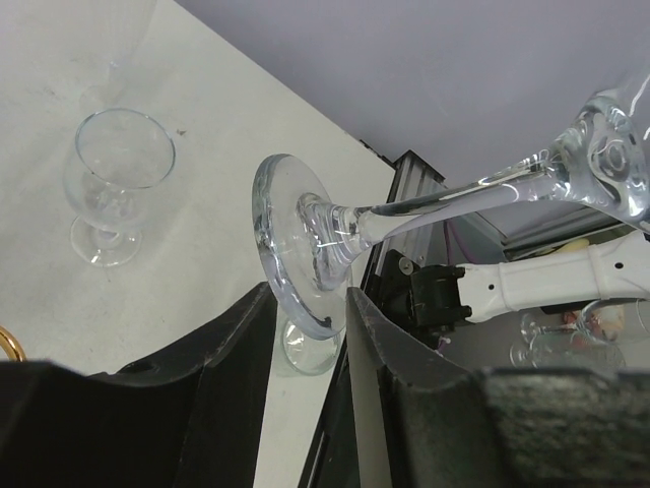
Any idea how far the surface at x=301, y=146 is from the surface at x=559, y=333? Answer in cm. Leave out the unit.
54.4
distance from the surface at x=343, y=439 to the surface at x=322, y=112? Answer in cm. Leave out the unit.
51.6
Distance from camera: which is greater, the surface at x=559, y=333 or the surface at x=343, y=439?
surface at x=559, y=333
